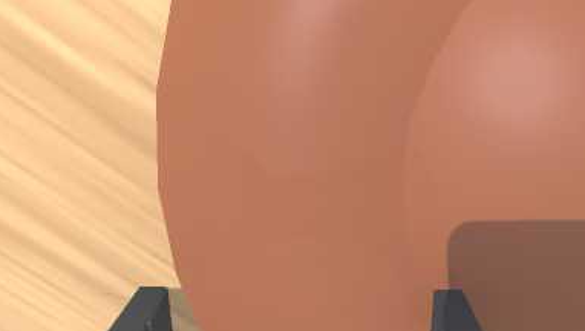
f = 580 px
At what distance from the camera does the surface at (137, 176) appear? Use cm. Number only.
15.4
What's the extra depth of the surface at (14, 193) beyond the surface at (133, 29)? Use cm. Number only.
2.3
Need to know the nearer one: the surface at (98, 48) or the surface at (46, 282).
surface at (98, 48)
Depth to the surface at (11, 57), please. Use cm. Number only.
14.3
